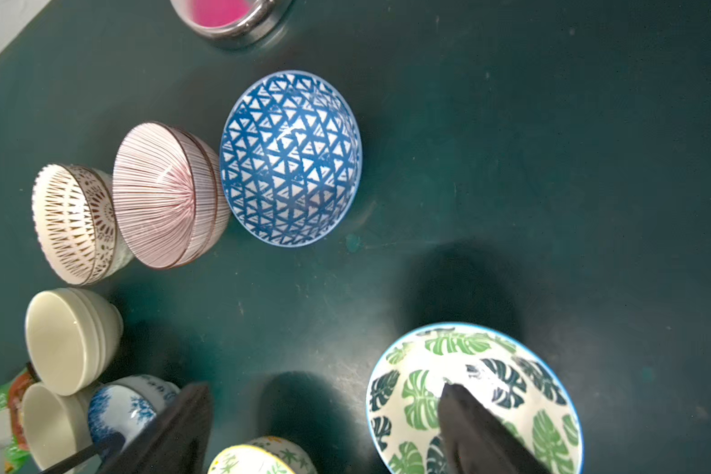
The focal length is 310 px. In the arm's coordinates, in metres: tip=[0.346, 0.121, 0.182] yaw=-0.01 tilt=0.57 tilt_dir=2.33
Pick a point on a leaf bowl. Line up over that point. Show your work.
Leaf bowl: pixel (443, 354)
Where the gripper would land: (399, 285)
Gap right in the image: about 0.035 m
Gap up in the image: about -0.044 m
Image right, in the arm's axes = (cos(yaw), sin(yaw)) = (cos(-0.01), sin(-0.01)) = (1.000, -0.010)
Image up, in the arm's axes = (-sin(yaw), cos(yaw)) = (0.010, 1.000)
Move = gap right * image right + gap up * image up = 0.035 * (1.000, -0.010) + (-0.044) * (0.010, 1.000) = (0.035, -0.044) m
Target = tip + move = (0.346, 0.121) + (0.035, -0.044) = (0.381, 0.077) m
Length of the move = sqrt(0.035^2 + (-0.044)^2) = 0.056 m
Lined up to begin with (within 0.02 m)? 0.056 >= 0.02, so no
